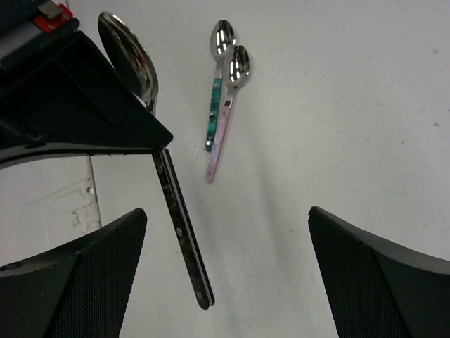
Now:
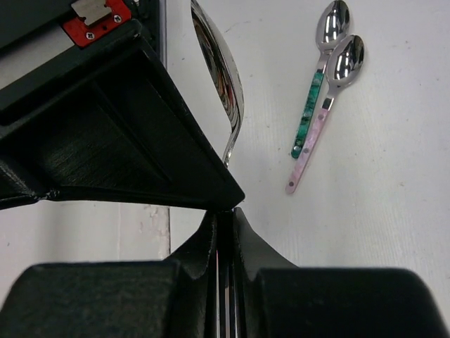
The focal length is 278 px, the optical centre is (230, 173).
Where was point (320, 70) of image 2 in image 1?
[218, 76]
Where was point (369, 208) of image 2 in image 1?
[275, 180]
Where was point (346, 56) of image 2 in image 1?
[236, 61]
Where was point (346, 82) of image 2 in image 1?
[239, 82]
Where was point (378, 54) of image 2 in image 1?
[261, 59]
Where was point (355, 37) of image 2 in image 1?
[240, 46]
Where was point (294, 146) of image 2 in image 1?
[206, 142]
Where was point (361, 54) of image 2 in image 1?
[246, 57]
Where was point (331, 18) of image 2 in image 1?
[220, 33]
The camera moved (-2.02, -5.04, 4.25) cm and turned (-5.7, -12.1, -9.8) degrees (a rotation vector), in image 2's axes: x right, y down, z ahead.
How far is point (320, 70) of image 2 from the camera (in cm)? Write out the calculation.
In image 1: (218, 76)
Lens distortion: small
Without the rotation = (218, 76) rotated by (5.7, 12.1, 9.8) degrees = (298, 46)
Disparity in y = 46 - 70 = -24 px
Pixels from centre = 46 - 173 = -127 px
Depth = (focal length * move down - pixels from centre * move ahead) / disparity = (278 * (-5.04) - (-127) * 4.25) / (-24) = (-1401.12 - (-539.75)) / (-24) = -861.37 / (-24) = 35.9 cm
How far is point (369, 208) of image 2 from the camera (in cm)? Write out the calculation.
In image 1: (275, 180)
Lens distortion: small
Without the rotation = (275, 180) rotated by (5.7, 12.1, 9.8) degrees = (339, 165)
Disparity in y = 165 - 208 = -43 px
Pixels from centre = 165 - 173 = -8 px
Depth = (focal length * move down - pixels from centre * move ahead) / disparity = (278 * (-5.04) - (-8) * 4.25) / (-43) = (-1401.12 - (-34)) / (-43) = -1367.12 / (-43) = 31.8 cm
